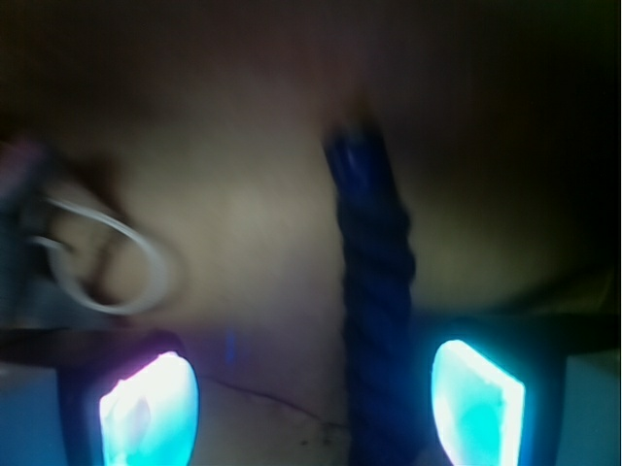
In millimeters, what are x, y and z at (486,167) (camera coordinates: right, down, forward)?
(48, -18, 78)

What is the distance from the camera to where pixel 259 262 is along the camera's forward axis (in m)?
0.086

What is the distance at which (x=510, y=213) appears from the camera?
7.8 cm

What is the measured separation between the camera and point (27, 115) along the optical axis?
0.087m

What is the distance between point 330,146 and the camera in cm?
8.1

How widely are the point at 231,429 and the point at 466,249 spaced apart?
7.9 centimetres

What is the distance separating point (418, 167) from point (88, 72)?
9.0 centimetres

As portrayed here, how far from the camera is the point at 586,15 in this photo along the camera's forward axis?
71 mm

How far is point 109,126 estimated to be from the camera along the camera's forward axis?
8.6cm

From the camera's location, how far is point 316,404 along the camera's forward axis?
84mm

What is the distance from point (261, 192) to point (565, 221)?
79 mm

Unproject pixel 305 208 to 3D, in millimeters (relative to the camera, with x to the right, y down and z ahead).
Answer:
(3, -8, 85)

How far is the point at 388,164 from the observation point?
8.0 centimetres

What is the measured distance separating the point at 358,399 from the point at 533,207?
0.067 meters

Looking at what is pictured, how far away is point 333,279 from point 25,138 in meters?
0.100

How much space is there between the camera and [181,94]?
0.264 ft

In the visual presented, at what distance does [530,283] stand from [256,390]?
77 mm

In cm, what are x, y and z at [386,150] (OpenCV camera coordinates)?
(2.3, -2.2, 8.0)
